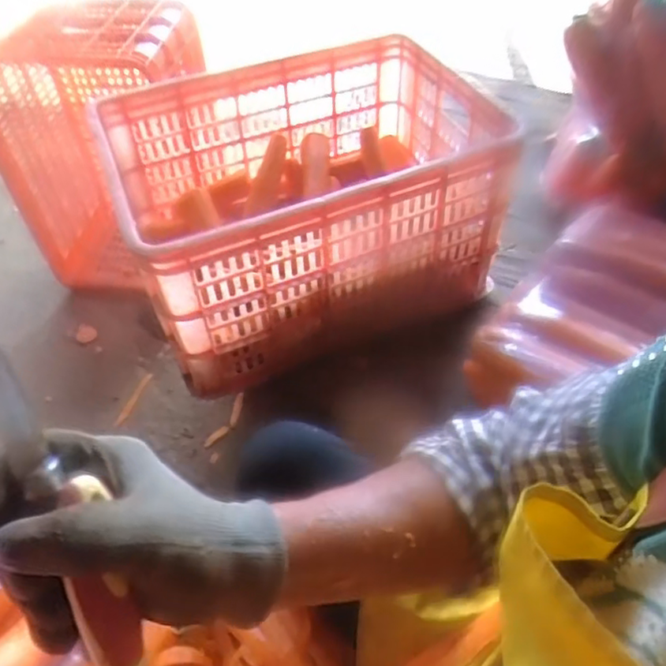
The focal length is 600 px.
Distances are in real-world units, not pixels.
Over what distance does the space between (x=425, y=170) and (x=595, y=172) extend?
0.350 metres

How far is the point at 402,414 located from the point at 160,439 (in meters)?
0.431

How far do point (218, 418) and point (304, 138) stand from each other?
20.25 inches

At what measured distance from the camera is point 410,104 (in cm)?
98.3

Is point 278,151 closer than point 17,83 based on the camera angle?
Yes

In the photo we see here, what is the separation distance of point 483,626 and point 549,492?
0.207 metres

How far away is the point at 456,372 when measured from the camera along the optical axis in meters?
0.970

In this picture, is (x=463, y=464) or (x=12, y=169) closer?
(x=463, y=464)

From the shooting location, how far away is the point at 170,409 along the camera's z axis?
3.587ft

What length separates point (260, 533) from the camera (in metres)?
0.275

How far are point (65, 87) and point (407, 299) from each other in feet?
2.619

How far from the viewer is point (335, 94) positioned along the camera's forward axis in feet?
3.071

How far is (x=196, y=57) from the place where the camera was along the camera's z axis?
1122 mm

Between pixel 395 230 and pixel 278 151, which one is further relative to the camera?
pixel 278 151

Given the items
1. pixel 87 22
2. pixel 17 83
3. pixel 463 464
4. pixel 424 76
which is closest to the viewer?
pixel 463 464

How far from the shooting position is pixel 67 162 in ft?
3.884

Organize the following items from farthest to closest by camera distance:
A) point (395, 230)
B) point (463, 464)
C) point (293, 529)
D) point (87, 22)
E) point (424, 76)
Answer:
point (87, 22)
point (424, 76)
point (395, 230)
point (463, 464)
point (293, 529)

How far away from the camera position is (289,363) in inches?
33.69

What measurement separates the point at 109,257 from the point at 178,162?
45.2 cm

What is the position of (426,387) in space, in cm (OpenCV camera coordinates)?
(15.0, 8.8, 96.8)

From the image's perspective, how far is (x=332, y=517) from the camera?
30.8 cm

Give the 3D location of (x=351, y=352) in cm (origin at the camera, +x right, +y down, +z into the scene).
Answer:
(2.7, 2.8, 87.8)

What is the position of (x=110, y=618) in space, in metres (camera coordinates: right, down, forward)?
(-0.089, 0.114, 0.240)
